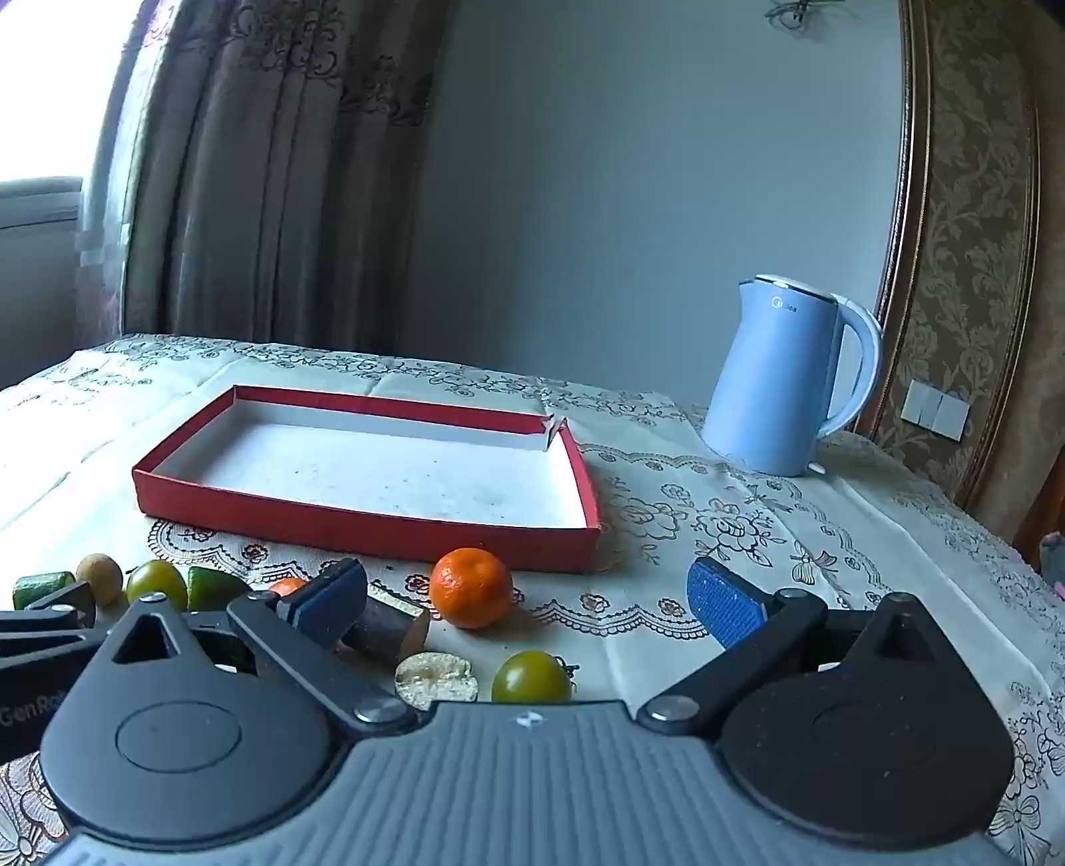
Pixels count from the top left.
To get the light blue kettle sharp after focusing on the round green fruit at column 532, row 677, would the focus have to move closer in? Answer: no
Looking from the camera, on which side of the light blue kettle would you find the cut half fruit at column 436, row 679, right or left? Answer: left
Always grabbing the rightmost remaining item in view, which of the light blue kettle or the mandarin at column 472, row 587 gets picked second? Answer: the mandarin
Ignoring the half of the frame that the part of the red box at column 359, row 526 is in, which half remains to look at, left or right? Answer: right
